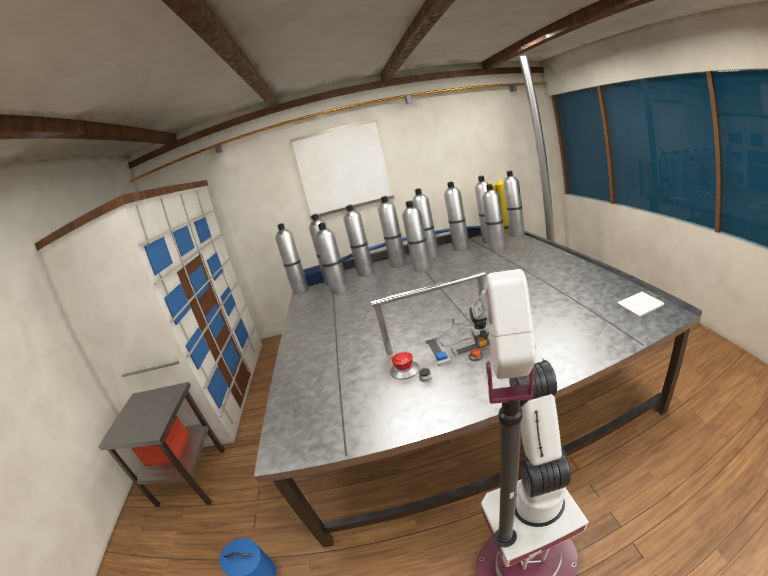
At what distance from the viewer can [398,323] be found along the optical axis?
2.456 meters

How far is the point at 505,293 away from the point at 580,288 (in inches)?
83.10

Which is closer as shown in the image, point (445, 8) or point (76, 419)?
point (445, 8)

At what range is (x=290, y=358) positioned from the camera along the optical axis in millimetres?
2314

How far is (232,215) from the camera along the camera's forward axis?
13.340 ft

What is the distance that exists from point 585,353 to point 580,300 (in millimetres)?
627

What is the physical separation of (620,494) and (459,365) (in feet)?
4.474

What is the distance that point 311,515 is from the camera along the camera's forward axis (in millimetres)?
1578

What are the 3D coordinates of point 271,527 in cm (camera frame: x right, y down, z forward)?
(-76.6, 163.0, 188.4)

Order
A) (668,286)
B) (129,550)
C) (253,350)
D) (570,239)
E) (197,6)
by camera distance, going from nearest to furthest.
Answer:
(197,6)
(129,550)
(668,286)
(253,350)
(570,239)

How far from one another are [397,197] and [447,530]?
3714 millimetres

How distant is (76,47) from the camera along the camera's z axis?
0.907m

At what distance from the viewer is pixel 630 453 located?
173.3cm

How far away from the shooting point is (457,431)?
142.5 cm

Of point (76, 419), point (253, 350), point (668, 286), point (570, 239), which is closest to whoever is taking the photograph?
point (76, 419)

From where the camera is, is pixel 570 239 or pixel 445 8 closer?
pixel 445 8

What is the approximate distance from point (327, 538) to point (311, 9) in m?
3.201

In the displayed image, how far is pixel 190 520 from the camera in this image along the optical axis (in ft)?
6.374

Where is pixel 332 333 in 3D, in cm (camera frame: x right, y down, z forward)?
(-38.1, 33.7, 253.3)

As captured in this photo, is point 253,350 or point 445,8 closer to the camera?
point 445,8

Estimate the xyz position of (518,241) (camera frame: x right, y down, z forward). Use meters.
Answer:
(1.448, -0.501, 3.523)

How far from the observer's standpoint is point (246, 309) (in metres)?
4.272

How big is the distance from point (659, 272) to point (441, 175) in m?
2.989
